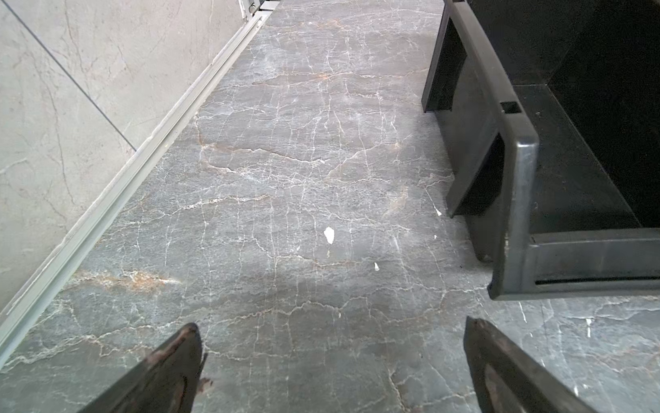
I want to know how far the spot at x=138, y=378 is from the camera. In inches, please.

approximately 2.8 inches

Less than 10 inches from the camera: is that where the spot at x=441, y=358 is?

yes

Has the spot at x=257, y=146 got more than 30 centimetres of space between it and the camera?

no

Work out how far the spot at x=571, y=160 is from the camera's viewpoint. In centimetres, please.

approximately 18.8 centimetres

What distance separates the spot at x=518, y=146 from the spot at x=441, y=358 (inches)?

approximately 3.9 inches

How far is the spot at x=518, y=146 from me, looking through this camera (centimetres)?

approximately 9.8 centimetres

